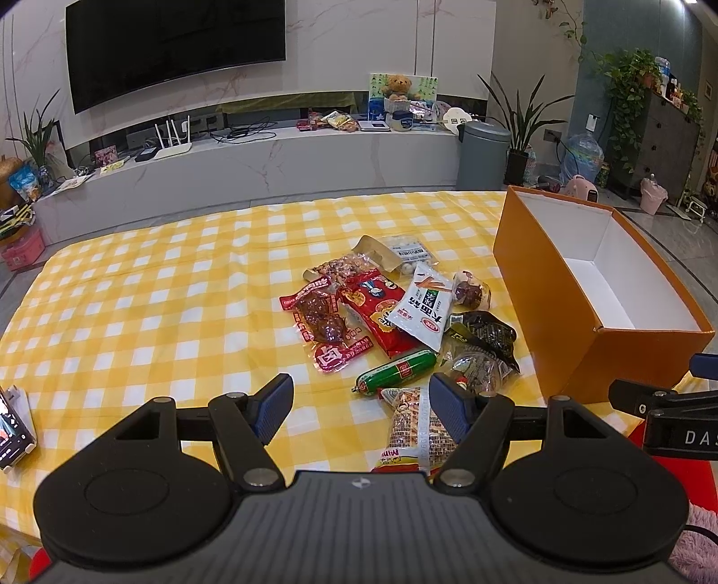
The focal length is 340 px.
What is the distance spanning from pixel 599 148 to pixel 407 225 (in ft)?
6.882

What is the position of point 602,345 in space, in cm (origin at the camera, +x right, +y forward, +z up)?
(20.8, 23.0, -4.0)

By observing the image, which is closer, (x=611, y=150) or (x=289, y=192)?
(x=289, y=192)

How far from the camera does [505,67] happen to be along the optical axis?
150.3 cm

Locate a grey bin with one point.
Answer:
[483,155]

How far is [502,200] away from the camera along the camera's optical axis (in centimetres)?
66.2

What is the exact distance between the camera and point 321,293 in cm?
39.3

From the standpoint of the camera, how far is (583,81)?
1548 millimetres

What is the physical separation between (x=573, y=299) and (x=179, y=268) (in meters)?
0.513

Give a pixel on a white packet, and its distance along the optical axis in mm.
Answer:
[424,306], 365 mm

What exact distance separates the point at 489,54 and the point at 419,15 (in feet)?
1.571

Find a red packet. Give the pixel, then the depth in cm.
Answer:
[379, 309], 35.9 cm

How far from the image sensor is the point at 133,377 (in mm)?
306

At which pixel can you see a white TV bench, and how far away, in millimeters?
(269, 157), 1430 millimeters

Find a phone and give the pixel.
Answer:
(11, 426)

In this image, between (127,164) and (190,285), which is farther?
(127,164)

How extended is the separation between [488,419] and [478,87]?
2074 millimetres

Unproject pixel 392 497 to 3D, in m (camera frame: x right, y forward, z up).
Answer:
(0.006, 0.055, -0.037)

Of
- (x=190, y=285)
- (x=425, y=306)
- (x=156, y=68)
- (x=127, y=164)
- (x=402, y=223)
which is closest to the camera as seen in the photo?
(x=425, y=306)

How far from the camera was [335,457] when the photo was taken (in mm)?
260

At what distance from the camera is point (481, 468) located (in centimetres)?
6.2

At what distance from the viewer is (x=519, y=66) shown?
1.500 meters

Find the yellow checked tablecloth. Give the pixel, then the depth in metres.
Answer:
(157, 314), 0.381 metres
